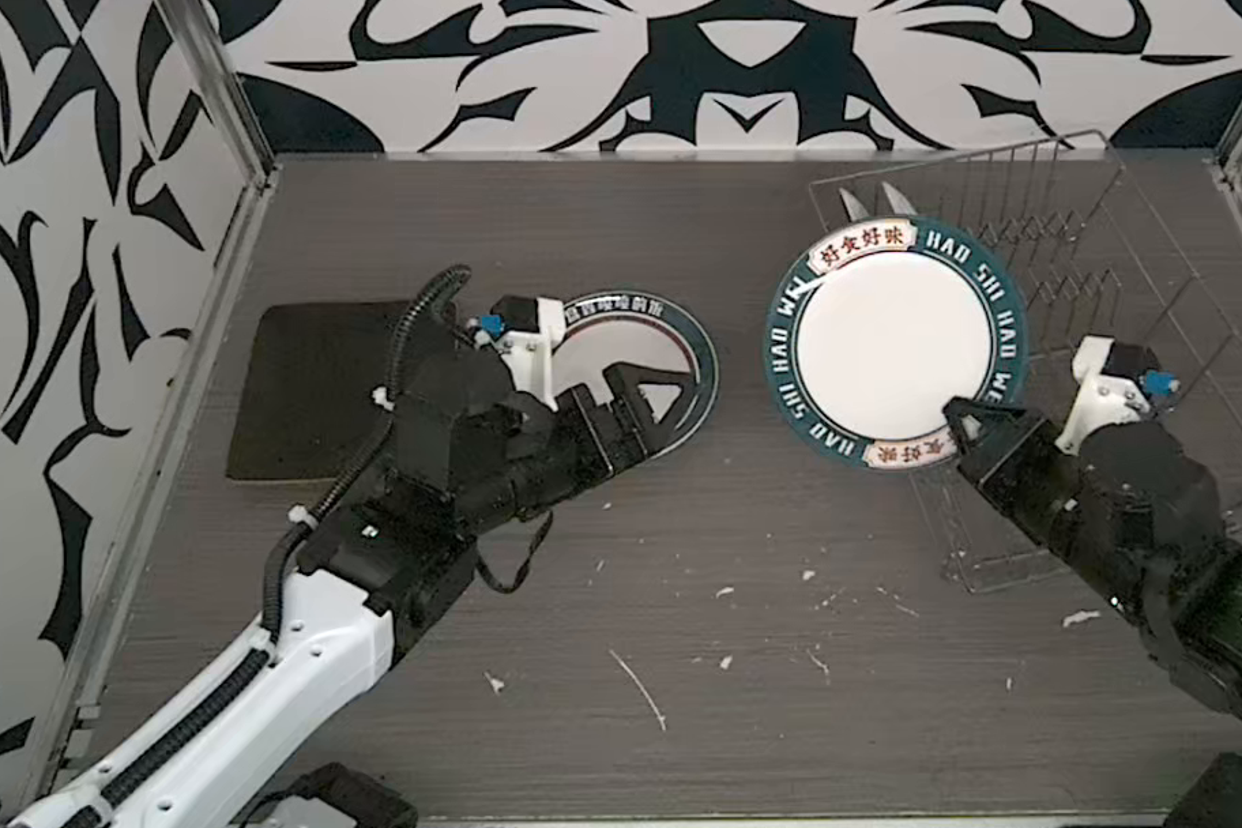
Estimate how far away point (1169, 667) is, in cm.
56.9
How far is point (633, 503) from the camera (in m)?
0.956
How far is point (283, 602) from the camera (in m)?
0.544
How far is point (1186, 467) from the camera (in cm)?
55.3
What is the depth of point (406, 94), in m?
1.222
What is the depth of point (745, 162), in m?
1.300
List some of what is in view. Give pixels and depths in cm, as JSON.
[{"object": "dark square plate", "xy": [282, 343], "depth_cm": 104.9}]
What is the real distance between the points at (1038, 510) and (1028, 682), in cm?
27.9
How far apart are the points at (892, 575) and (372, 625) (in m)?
0.509
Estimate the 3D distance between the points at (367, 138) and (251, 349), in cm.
32.6
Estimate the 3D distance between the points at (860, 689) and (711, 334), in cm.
36.5
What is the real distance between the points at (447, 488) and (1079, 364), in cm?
42.8
